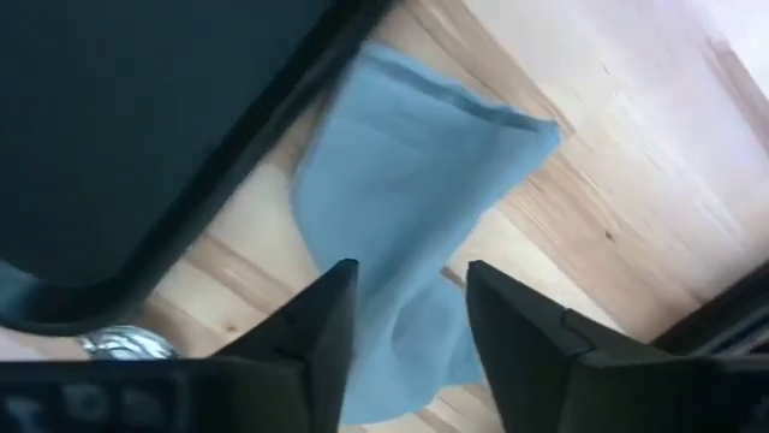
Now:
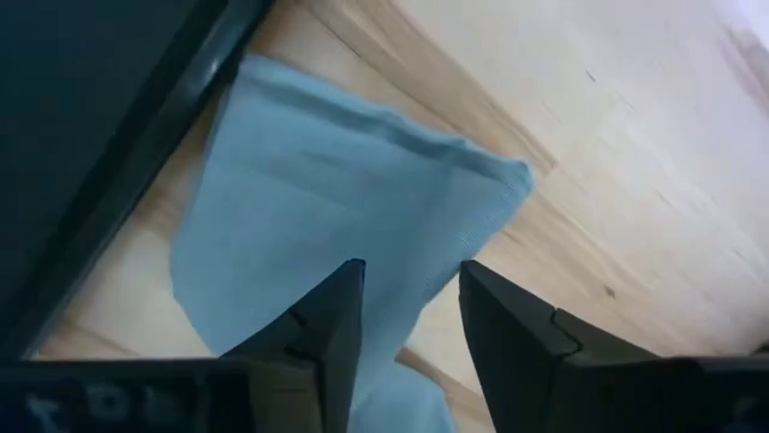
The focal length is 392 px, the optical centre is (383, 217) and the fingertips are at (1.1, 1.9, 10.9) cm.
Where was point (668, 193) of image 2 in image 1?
[658, 159]
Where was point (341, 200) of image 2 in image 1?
[419, 147]
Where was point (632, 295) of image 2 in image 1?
[626, 239]
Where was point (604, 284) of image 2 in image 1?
[605, 229]
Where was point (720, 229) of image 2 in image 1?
[697, 190]
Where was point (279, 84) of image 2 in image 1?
[386, 61]
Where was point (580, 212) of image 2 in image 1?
[591, 169]
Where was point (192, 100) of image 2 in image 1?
[325, 71]
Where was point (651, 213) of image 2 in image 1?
[645, 174]
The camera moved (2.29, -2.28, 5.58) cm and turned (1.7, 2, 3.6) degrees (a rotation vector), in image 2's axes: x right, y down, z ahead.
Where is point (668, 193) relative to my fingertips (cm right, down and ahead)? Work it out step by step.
Match in image 1: (658, 159)
Lens distortion: small
With the camera's turn undone = (658, 159) rotated by (-1.7, -2, -3.6) degrees = (633, 156)
Shift in y = 156 - 193 = -37 px
Pixels from centre = 156 - 217 = -61 px
Depth = (focal length * move down - pixels from centre * move ahead) / shift = (392 * (-2.28) - (-61) * 5.58) / (-37) = (-893.76 - (-340.38)) / (-37) = -553.38 / (-37) = 15.0 cm
Right of the camera ~ 11.1 cm
Down from the camera ~ -0.9 cm
Offset = (right, down, depth) - fingertips = (11.1, -0.9, 15.0) - (1.1, 1.9, 10.9) = (10.0, -2.8, 4.1) cm
Between the fingers? no
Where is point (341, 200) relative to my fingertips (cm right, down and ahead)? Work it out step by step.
Match in image 1: (419, 147)
Lens distortion: small
With the camera's turn undone = (419, 147) rotated by (-1.7, -2, -3.6) degrees = (401, 157)
Shift in x = 401 - 341 = 60 px
Pixels from centre = 401 - 383 = 18 px
Depth = (focal length * move right - pixels from centre * move ahead) / shift = (392 * 2.29 - 18 * 5.58) / 60 = (897.68 - 100.44) / 60 = 797.24 / 60 = 13.3 cm
Right of the camera = (x - centre x) * depth / focal length = (341 - 383) * 13.3 / 392 = -1.4 cm
Down from the camera = (y - centre y) * depth / focal length = (200 - 217) * 13.3 / 392 = -0.6 cm
Offset = (right, down, depth) - fingertips = (-1.4, -0.6, 13.3) - (1.1, 1.9, 10.9) = (-2.5, -2.5, 2.4) cm
Between the fingers? no
